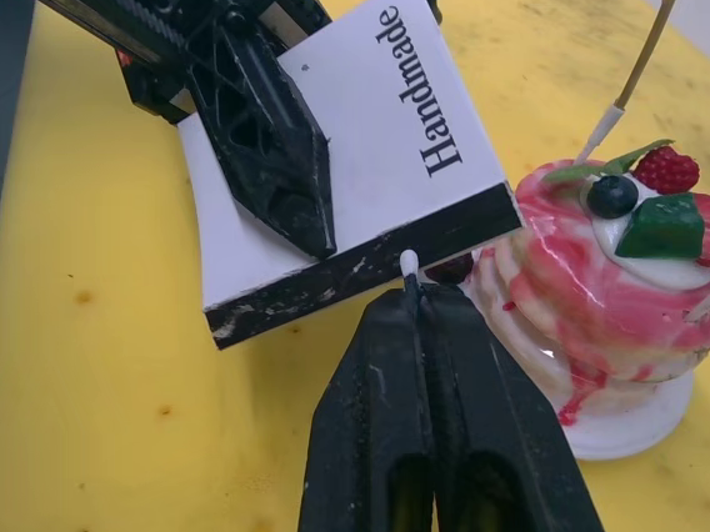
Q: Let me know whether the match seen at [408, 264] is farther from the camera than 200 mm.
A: No
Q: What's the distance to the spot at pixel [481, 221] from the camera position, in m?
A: Approx. 0.110 m
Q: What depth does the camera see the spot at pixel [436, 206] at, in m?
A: Approx. 0.112 m
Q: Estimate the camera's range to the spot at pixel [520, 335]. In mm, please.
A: Approx. 174 mm
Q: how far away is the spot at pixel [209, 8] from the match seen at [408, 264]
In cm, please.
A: Approx. 9.7 cm
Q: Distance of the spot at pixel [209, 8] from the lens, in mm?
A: Approx. 140 mm
